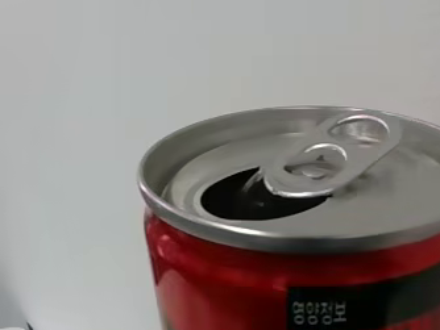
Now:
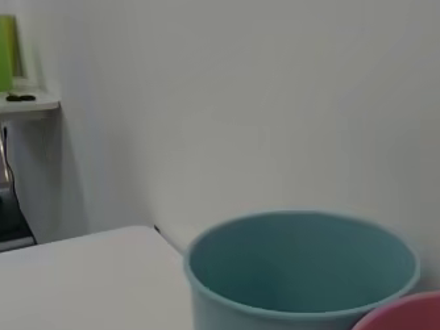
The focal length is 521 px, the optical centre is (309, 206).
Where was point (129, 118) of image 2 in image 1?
out of view
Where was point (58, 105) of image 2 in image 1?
out of view
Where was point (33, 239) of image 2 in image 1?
out of view
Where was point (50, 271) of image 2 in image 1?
out of view
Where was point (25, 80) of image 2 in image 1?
out of view
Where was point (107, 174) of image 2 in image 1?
out of view
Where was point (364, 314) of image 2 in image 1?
out of view
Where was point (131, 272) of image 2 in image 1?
out of view
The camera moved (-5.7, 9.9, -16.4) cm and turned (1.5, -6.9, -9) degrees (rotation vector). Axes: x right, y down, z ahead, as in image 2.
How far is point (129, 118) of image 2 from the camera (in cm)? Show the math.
Match in image 1: out of view, so can't triangulate
Estimated depth ≈ 92.8 cm
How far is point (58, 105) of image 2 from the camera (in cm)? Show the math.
Match in image 1: out of view, so can't triangulate
Estimated depth ≈ 134.6 cm
